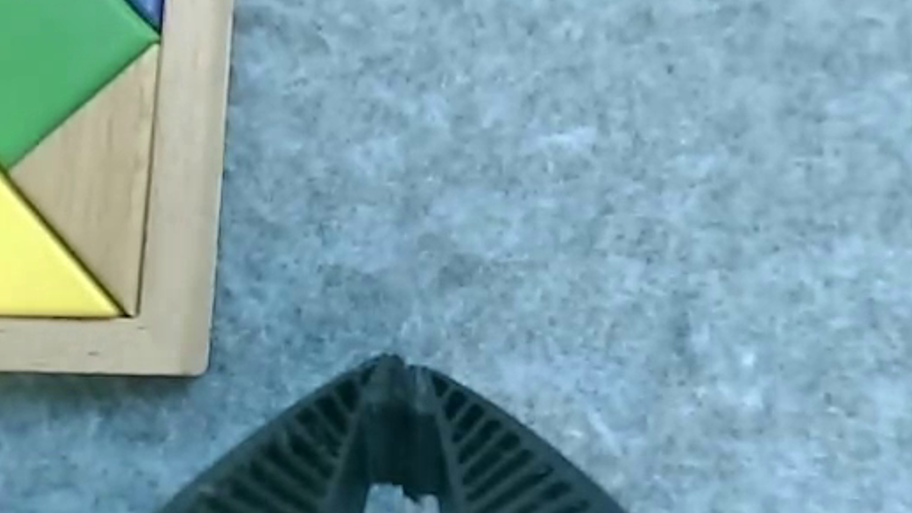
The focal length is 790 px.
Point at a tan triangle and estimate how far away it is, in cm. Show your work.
Location: (83, 177)
Edge pixels: (13, 169), (147, 180)
Span in the image = √((147 − 13)² + (180 − 169)²) = 134 px
Real span ≈ 2.3 cm
Depth = focal length × real span ÷ span in the image = 790 × 2.3 ÷ 134 = 13.6 cm
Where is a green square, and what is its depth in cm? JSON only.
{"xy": [29, 34], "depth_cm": 14.2}
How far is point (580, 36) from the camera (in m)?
0.147
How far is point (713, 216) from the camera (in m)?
0.141
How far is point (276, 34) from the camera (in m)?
0.150
